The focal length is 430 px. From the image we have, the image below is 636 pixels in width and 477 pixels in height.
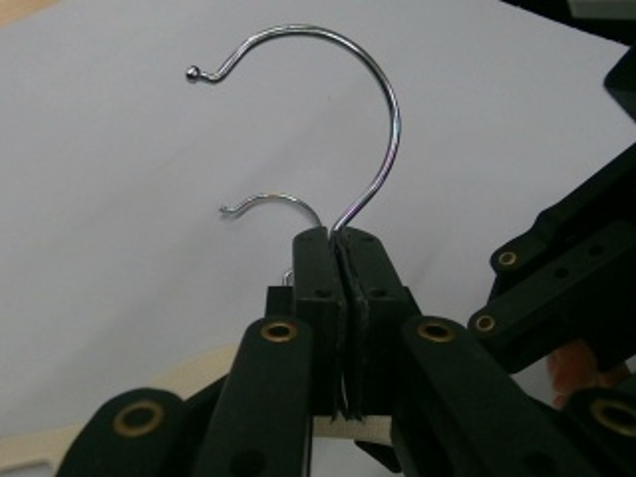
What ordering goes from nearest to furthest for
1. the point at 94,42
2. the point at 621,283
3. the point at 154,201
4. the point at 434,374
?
the point at 434,374 < the point at 621,283 < the point at 154,201 < the point at 94,42

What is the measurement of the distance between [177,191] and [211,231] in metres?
0.032

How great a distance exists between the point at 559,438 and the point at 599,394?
15mm

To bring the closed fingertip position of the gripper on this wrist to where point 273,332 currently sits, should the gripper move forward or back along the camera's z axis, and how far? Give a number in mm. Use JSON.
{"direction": "back", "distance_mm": 40}

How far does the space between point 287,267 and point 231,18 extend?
0.221m

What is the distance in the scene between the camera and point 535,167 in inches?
10.41

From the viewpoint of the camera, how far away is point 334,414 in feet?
0.276

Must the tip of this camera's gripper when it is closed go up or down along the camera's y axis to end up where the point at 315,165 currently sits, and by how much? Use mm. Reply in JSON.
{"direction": "up", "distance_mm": 48}

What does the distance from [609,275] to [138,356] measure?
0.538 feet

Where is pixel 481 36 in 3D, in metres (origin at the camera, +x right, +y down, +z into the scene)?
(0.128, -0.158, 0.344)

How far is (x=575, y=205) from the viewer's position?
0.434ft

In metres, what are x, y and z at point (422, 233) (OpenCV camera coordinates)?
(0.053, -0.003, 0.226)

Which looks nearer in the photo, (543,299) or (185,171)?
(543,299)

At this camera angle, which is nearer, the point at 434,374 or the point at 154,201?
the point at 434,374

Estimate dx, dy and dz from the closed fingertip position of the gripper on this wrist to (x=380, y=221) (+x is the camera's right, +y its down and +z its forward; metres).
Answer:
(0.030, -0.015, 0.115)

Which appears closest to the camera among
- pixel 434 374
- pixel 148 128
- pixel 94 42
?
pixel 434 374

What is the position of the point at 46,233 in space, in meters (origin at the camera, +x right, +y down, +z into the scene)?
(-0.131, -0.002, 0.198)

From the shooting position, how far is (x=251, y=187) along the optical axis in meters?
0.230

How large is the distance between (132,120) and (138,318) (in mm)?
130

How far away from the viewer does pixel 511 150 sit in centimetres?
27.1

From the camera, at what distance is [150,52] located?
0.287 metres

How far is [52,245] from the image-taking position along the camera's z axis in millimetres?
195

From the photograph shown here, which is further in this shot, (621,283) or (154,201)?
(154,201)

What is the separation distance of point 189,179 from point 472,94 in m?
0.199

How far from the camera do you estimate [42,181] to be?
0.704ft

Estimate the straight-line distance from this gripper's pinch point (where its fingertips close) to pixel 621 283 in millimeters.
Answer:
79

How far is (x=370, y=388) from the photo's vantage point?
3.14 inches
